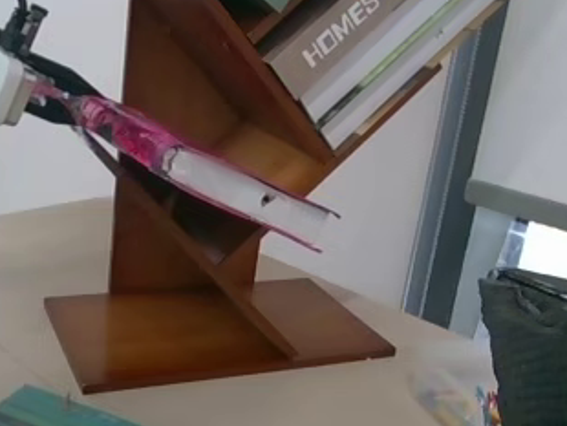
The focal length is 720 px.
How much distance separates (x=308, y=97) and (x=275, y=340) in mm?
212

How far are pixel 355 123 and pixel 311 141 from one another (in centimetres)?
4.3

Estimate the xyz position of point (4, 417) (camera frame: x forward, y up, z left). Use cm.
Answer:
(44.7, -13.4, 18.1)

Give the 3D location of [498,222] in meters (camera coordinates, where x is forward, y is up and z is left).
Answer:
(1.081, -0.013, -0.298)

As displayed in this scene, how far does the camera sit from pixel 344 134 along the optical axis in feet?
2.020

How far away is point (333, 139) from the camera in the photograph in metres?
0.613

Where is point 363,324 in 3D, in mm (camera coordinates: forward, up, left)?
(720, -108, -75)

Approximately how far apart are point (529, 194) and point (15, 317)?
0.704m

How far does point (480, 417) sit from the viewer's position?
55.6cm

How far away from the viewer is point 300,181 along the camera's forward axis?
639 mm

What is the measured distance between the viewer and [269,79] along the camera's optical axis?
537 mm

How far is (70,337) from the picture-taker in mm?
590

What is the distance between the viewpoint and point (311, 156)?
2.079 feet

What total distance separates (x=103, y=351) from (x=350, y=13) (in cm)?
32.7

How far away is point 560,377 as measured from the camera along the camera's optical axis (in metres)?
0.087

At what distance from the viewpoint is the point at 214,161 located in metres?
0.466

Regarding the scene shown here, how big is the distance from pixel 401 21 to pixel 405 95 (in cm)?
7.3
